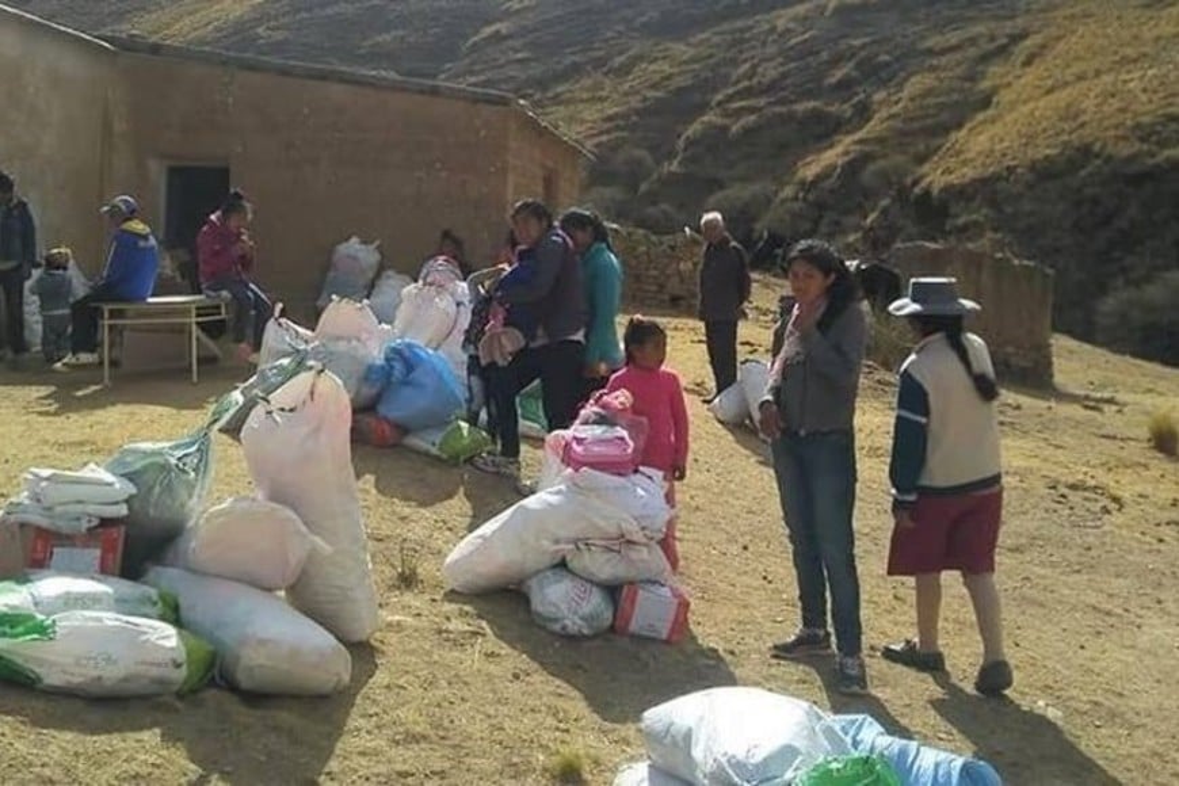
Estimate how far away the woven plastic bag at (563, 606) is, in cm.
615.6
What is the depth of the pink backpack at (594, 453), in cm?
632.0
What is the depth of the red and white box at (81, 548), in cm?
507.8
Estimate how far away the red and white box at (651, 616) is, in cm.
620.7
